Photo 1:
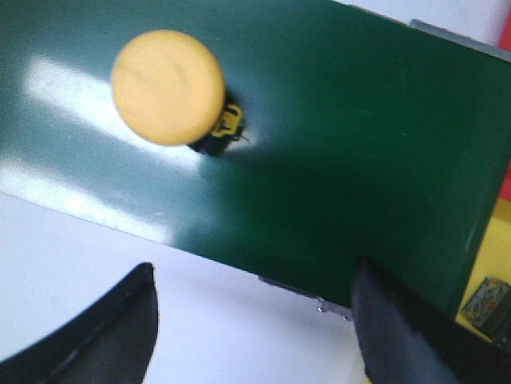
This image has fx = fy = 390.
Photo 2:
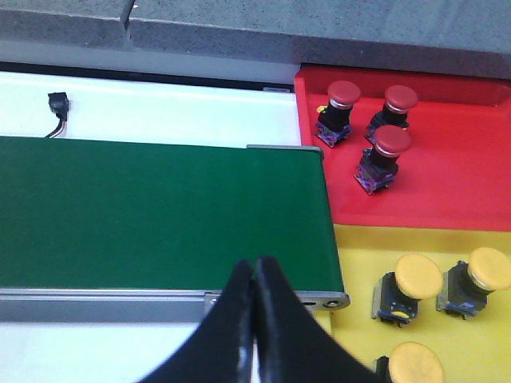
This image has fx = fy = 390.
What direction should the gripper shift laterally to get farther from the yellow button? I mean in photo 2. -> left
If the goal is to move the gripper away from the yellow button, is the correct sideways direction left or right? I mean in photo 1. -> right
